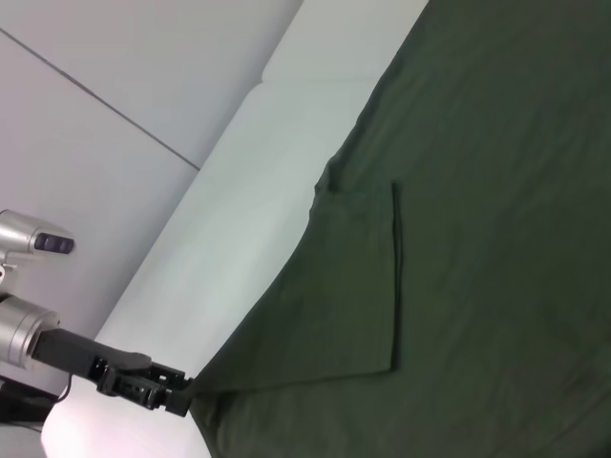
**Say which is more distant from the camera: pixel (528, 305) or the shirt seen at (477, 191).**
the shirt seen at (477, 191)

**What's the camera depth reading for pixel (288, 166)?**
approx. 69.2 centimeters

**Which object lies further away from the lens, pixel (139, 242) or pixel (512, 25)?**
pixel (139, 242)

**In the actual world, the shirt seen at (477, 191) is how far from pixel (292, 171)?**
approx. 27.3 centimeters

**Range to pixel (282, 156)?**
approx. 71.6 centimeters

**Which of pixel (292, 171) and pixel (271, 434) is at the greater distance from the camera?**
pixel (292, 171)

